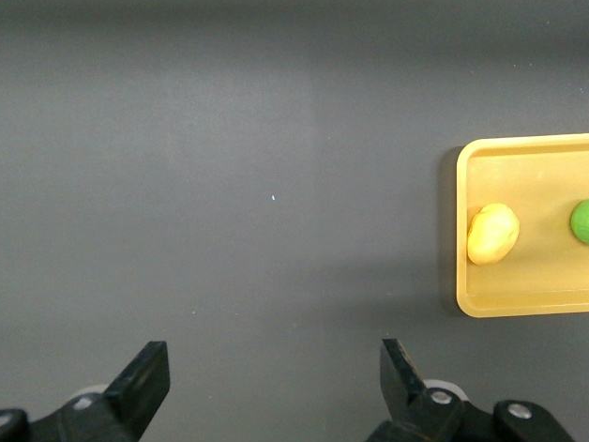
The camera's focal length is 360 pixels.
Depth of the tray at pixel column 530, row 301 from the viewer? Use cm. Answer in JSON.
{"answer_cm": 55.0}
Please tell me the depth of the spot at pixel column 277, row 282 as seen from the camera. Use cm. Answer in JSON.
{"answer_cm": 56.6}
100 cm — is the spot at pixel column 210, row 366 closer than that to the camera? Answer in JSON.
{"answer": true}
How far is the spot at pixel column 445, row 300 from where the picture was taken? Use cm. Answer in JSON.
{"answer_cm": 56.6}
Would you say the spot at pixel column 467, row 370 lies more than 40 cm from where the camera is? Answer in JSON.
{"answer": true}
